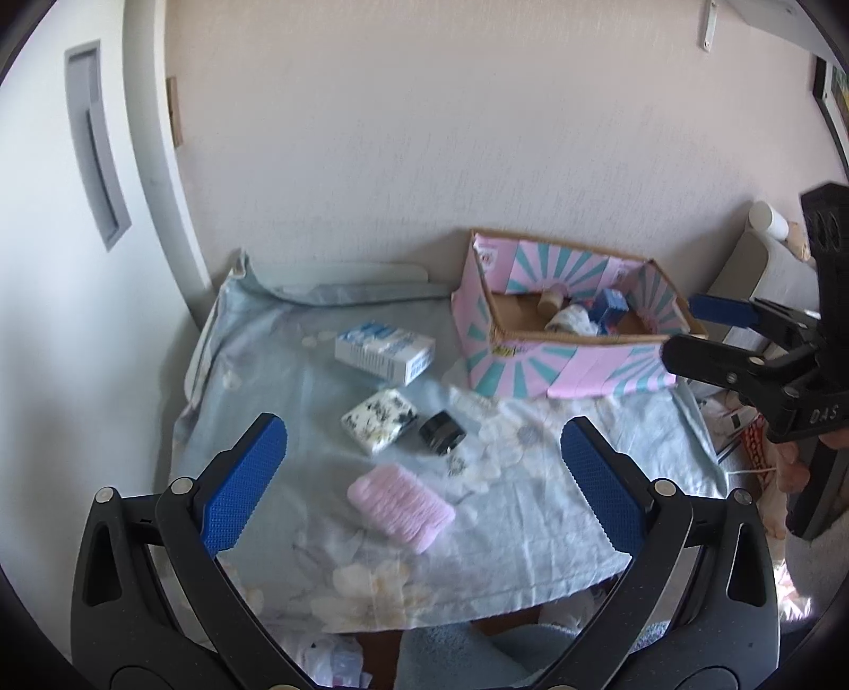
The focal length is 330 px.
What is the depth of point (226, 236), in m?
0.348
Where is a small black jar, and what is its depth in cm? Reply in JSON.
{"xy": [442, 433], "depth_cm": 30.6}
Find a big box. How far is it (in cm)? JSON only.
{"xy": [563, 367], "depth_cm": 31.9}
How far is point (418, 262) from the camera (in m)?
0.418
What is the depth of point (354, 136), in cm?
28.2
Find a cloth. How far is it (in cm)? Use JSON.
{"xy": [329, 574], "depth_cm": 22.4}
